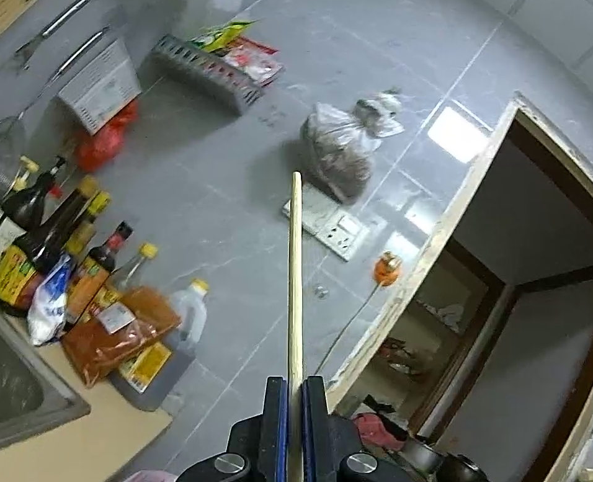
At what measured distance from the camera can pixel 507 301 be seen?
78.79 inches

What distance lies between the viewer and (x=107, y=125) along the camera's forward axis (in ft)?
2.276

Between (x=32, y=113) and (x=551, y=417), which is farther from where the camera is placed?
(x=551, y=417)

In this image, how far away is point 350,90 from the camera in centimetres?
87.9

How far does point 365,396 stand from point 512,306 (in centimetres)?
99.7

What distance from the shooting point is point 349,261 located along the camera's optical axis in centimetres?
77.2

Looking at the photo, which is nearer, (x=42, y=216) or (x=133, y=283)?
(x=42, y=216)

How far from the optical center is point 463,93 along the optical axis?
3.033ft

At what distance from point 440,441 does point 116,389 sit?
1666mm

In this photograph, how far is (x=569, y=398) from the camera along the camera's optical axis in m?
0.871

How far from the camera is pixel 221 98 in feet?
2.579

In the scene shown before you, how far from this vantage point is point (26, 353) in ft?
1.405

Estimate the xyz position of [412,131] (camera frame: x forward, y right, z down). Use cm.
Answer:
(86.8, 27.9, -26.9)

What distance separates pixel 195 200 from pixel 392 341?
162.6 centimetres

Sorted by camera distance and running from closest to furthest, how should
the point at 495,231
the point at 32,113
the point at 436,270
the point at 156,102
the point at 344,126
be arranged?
1. the point at 32,113
2. the point at 344,126
3. the point at 156,102
4. the point at 495,231
5. the point at 436,270

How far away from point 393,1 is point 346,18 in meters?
0.202

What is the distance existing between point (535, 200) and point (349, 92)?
119.2cm

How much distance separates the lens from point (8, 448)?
0.237 m

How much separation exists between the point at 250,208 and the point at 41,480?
62.4 cm

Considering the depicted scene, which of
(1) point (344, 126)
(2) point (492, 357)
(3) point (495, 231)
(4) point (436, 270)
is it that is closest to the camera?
(1) point (344, 126)

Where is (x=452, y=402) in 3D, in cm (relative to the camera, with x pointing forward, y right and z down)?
(180.2, 85.4, 84.7)

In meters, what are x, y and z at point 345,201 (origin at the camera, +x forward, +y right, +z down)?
(0.787, 0.102, -0.083)
